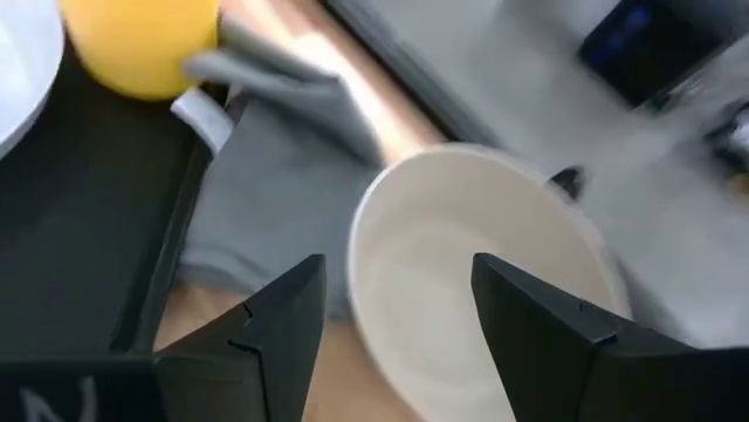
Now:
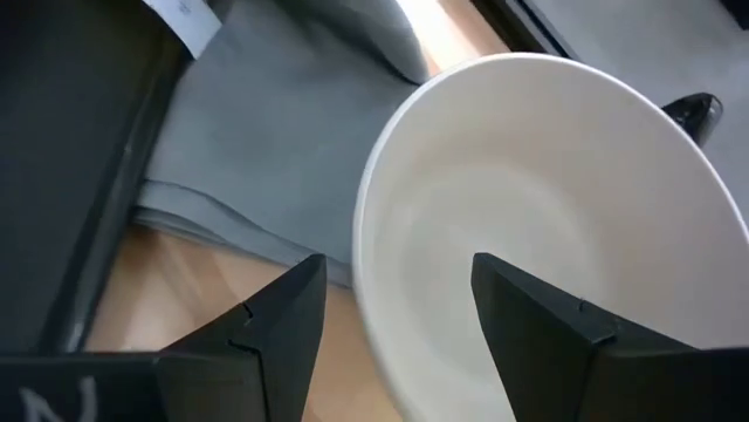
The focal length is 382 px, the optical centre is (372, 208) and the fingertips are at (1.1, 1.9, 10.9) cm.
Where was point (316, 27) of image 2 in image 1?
[301, 129]
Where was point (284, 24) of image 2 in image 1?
[278, 126]
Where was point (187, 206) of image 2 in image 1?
[217, 259]
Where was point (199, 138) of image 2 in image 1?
[223, 212]
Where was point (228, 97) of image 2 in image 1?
[242, 182]
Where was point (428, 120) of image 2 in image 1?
[389, 193]
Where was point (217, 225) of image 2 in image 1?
[239, 273]
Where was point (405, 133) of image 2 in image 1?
[376, 201]
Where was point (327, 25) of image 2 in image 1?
[310, 127]
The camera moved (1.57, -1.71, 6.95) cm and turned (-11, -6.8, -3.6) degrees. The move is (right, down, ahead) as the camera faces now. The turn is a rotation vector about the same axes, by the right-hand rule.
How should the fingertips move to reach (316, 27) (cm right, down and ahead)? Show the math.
Same point in image 1: (301, 129)
Lens distortion: small
With the camera's turn undone = (301, 129) rotated by (11, 6.8, 3.6) degrees = (352, 47)
Shift in x = 352 − 316 = 36 px
Pixels from centre = 352 − 372 = -20 px
Depth = (focal length × move right − pixels from centre × move ahead) ÷ shift = (382 × 1.57 − (-20) × 6.95) ÷ 36 = (599.74 − (-139)) ÷ 36 = 738.74 ÷ 36 = 20.5 cm
Right of the camera = (x − centre x) × depth ÷ focal length = (316 − 372) × 20.5 ÷ 382 = -3.0 cm
Down from the camera = (y − centre y) × depth ÷ focal length = (27 − 208) × 20.5 ÷ 382 = -9.7 cm
Offset = (right, down, depth) − fingertips = (-3.0, -9.7, 20.5) − (1.1, 1.9, 10.9) = (-4.1, -11.6, 9.6) cm
Between the fingers? no
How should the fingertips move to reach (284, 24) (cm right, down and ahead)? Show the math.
Same point in image 1: (278, 126)
Lens distortion: small
With the camera's turn undone = (278, 126) rotated by (11, 6.8, 3.6) degrees = (329, 43)
Shift in x = 329 − 284 = 45 px
Pixels from centre = 329 − 372 = -43 px
Depth = (focal length × move right − pixels from centre × move ahead) ÷ shift = (382 × 1.57 − (-43) × 6.95) ÷ 45 = (599.74 − (-298.85)) ÷ 45 = 898.59 ÷ 45 = 20.0 cm
Right of the camera = (x − centre x) × depth ÷ focal length = (284 − 372) × 20.0 ÷ 382 = -4.6 cm
Down from the camera = (y − centre y) × depth ÷ focal length = (24 − 208) × 20.0 ÷ 382 = -9.6 cm
Offset = (right, down, depth) − fingertips = (-4.6, -9.6, 20.0) − (1.1, 1.9, 10.9) = (-5.7, -11.5, 9.1) cm
Between the fingers? no
